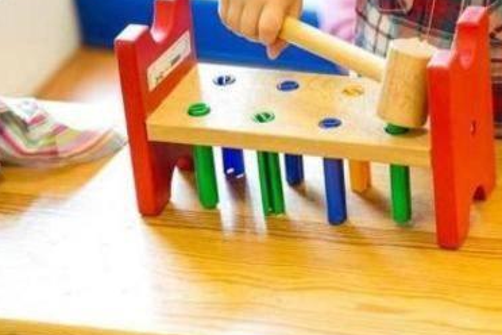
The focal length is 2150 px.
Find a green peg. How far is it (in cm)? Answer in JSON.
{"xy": [204, 162], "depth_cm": 137.5}
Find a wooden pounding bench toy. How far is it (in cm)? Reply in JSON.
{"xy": [312, 118], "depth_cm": 134.3}
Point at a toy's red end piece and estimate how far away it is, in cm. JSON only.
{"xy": [460, 126], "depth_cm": 129.9}
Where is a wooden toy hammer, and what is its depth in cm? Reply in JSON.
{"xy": [375, 68], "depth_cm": 132.4}
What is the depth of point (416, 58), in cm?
127.8
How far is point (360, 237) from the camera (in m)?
1.36
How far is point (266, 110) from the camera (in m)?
1.36
